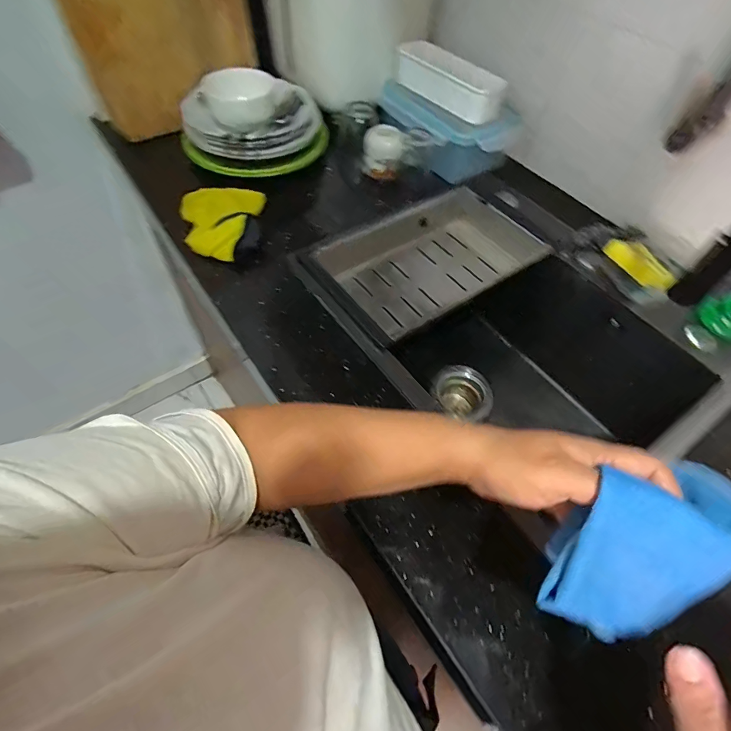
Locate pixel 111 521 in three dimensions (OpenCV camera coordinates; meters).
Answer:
(-0.127, 0.078, 0.209)

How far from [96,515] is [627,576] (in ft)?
0.940

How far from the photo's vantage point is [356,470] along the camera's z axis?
0.982 ft

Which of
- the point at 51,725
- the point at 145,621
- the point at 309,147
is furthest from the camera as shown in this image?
the point at 309,147

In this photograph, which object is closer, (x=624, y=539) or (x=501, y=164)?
(x=624, y=539)

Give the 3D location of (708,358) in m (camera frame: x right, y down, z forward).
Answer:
(0.459, -0.009, 0.558)

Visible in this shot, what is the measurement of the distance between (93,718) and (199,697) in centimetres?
4.1

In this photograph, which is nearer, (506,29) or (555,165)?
(555,165)

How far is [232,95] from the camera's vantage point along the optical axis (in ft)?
2.250

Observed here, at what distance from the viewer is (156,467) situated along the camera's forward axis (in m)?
0.247

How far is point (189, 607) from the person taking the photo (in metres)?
0.209

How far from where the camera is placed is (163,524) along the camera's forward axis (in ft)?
0.743

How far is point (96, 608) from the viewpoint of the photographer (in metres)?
0.182

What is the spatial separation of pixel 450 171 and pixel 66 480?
0.742 metres

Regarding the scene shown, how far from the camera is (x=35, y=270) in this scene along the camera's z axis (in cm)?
93.4

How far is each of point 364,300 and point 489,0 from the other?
751mm

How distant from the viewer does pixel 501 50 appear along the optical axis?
950 millimetres

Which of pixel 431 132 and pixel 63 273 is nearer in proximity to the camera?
pixel 431 132

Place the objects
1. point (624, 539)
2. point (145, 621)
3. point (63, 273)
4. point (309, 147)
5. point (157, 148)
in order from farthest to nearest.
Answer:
1. point (63, 273)
2. point (157, 148)
3. point (309, 147)
4. point (624, 539)
5. point (145, 621)

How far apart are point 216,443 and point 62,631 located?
0.458 ft

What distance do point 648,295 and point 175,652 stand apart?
0.664m

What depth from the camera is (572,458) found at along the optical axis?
0.244 meters

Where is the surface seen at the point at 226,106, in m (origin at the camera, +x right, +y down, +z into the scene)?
(-0.229, -0.427, 0.688)
